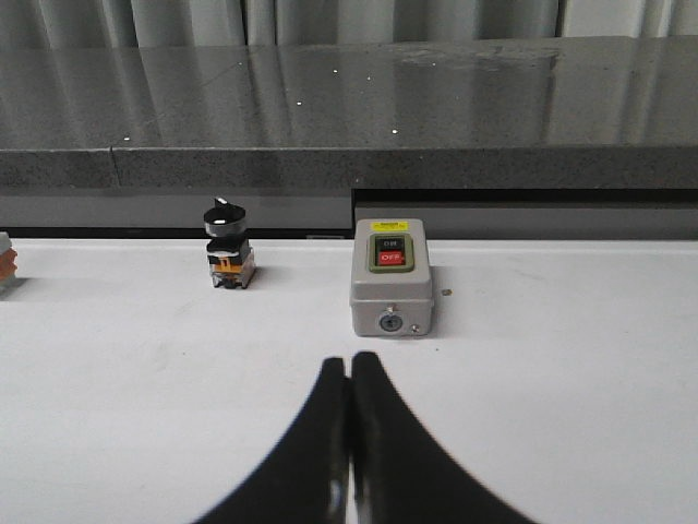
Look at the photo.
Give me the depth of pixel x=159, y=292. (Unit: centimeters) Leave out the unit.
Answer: 46.1
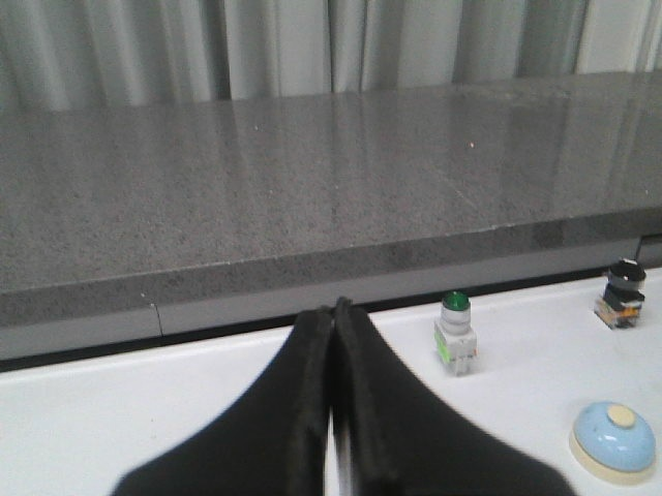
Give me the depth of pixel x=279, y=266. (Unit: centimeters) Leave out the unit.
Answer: 52.8
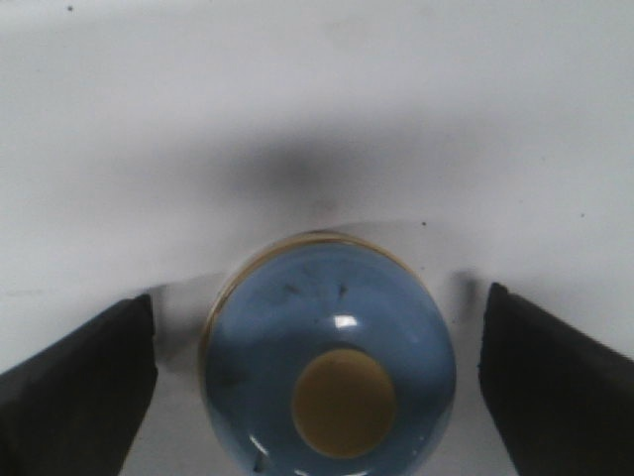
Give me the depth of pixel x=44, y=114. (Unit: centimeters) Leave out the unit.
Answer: 13.3
